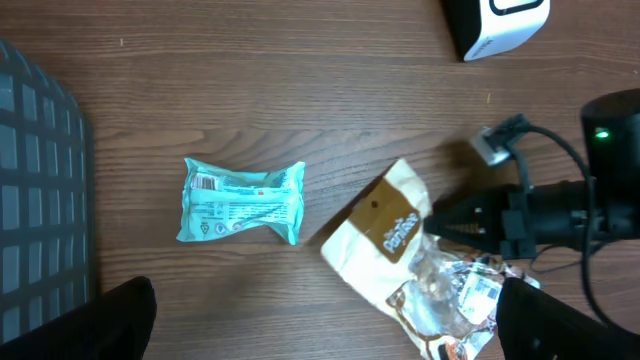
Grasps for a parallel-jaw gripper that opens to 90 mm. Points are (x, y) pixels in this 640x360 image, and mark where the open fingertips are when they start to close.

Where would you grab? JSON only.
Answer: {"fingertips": [[242, 245], [262, 163]]}

